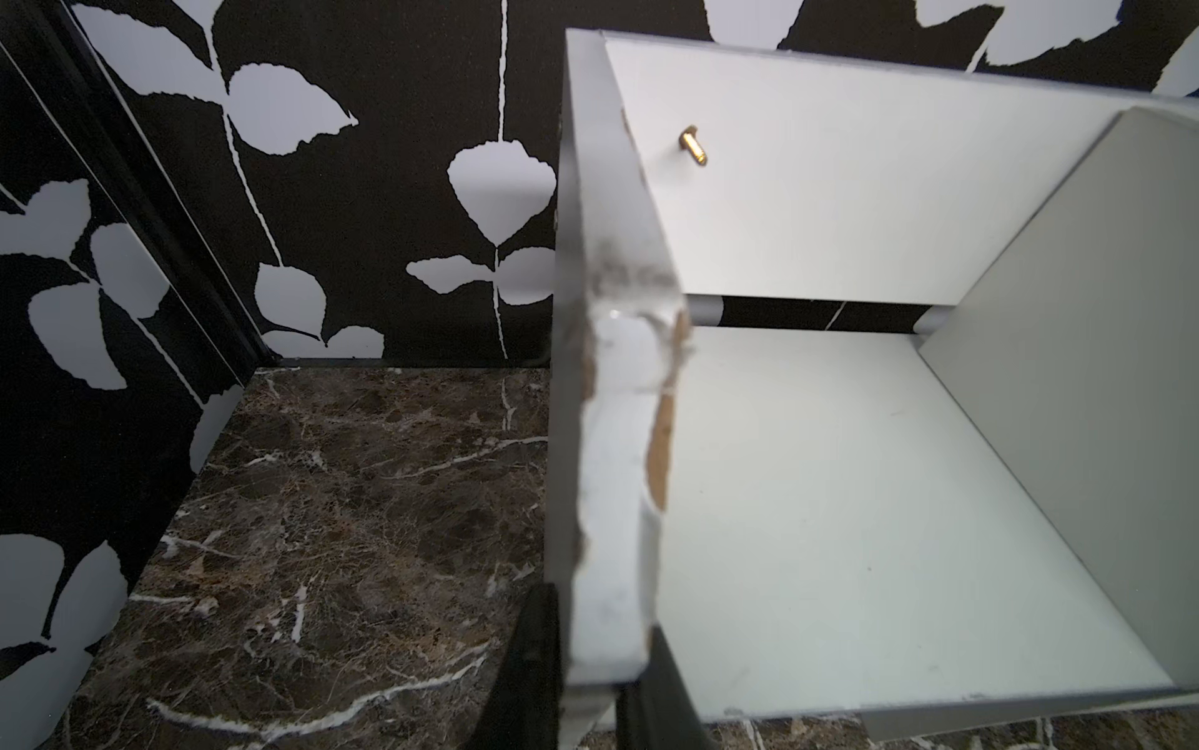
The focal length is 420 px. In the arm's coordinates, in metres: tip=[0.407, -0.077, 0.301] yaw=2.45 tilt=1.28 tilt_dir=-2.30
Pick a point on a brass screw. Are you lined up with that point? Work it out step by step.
Brass screw: pixel (694, 147)
Spot straight below the gripper: (589, 601)
Offset right in the picture ≈ 0.029 m
Offset up in the picture ≈ 0.111 m
Picture right, in the arm's axes = (cos(yaw), sin(yaw)) = (cos(2.45), sin(2.45)) = (-0.770, 0.638)
Picture up, in the arm's axes = (-sin(yaw), cos(yaw)) = (-0.638, -0.770)
Move = offset right · picture right + offset up · picture up = 0.029 · (-0.770, 0.638) + 0.111 · (-0.638, -0.770) = (-0.093, -0.067) m
Target = tip + move = (0.407, -0.077) + (-0.093, -0.067) = (0.314, -0.144) m
Distance to move = √((-0.093)² + (-0.067)²) = 0.115 m
Lined up (within 0.02 m)? 0.115 ≥ 0.02, so no
